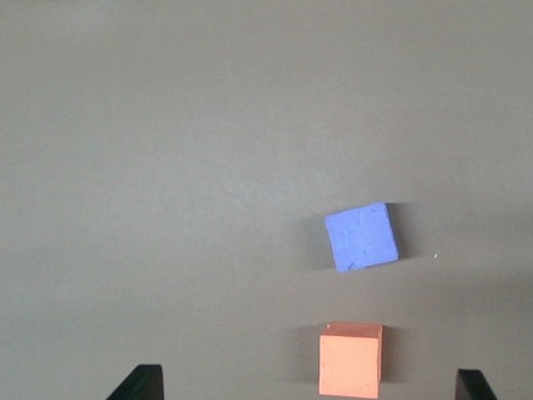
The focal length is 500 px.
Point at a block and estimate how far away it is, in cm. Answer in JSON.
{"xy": [350, 345], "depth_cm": 48.8}
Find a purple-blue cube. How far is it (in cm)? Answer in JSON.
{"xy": [361, 235], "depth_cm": 49.2}
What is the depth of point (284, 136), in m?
0.558
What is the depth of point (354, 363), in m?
0.488
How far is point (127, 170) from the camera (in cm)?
58.2
